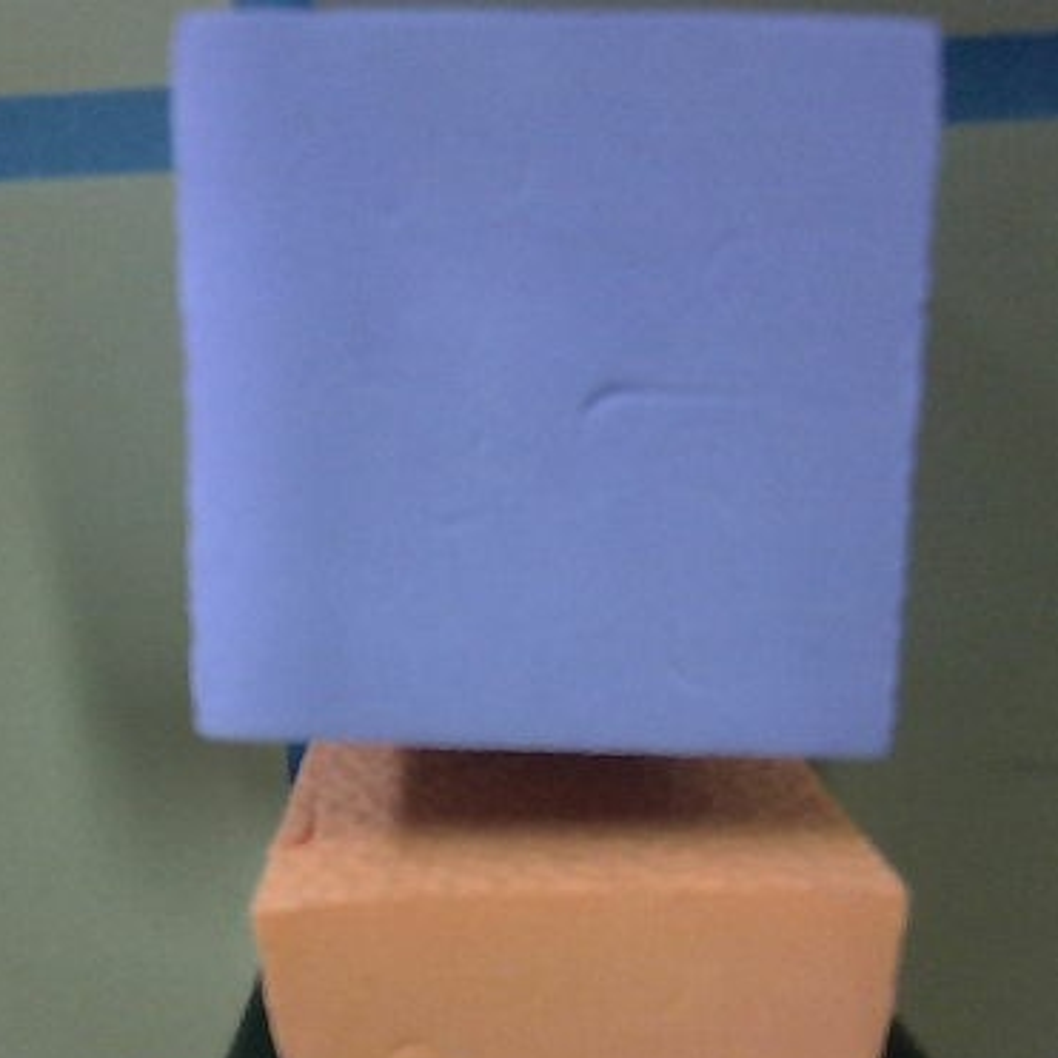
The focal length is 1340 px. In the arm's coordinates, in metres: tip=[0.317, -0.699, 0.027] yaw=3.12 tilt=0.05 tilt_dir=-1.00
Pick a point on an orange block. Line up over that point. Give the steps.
Orange block: pixel (583, 1056)
Where the gripper would land: (558, 1003)
Gap right in the image ≈ 0.002 m
Gap up in the image ≈ 0.011 m (as if seen from straight overhead; perspective puts the point's pixel below the landing spot)
Image right, in the arm's axes = (cos(yaw), sin(yaw)) = (cos(3.12), sin(3.12)) = (-1.000, 0.022)
Image up, in the arm's axes = (-sin(yaw), cos(yaw)) = (-0.022, -1.000)
Move = gap right × image right + gap up × image up = 0.002 × (-1.000, 0.022) + 0.011 × (-0.022, -1.000) = (-0.002, -0.011) m
Goal = tip + move = (0.317, -0.699) + (-0.002, -0.011) = (0.315, -0.710) m
Distance to move = √((-0.002)² + (-0.011)²) = 0.011 m
Lined up already (within 0.02 m)? 0.011 < 0.02, so yes
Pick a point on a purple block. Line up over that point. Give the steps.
Purple block: pixel (554, 372)
Where the gripper would land: (558, 1003)
Gap right in the image ≈ -0.001 m
Gap up in the image ≈ 0.071 m
Image right, in the arm's axes = (cos(yaw), sin(yaw)) = (cos(3.12), sin(3.12)) = (-1.000, 0.022)
Image up, in the arm's axes = (-sin(yaw), cos(yaw)) = (-0.022, -1.000)
Move = gap right × image right + gap up × image up = -0.001 × (-1.000, 0.022) + 0.071 × (-0.022, -1.000) = (-0.001, -0.071) m
Goal = tip + move = (0.317, -0.699) + (-0.001, -0.071) = (0.316, -0.770) m
Distance to move = √((-0.001)² + (-0.071)²) = 0.071 m
Lined up already (within 0.02 m)? 0.071 ≥ 0.02, so no
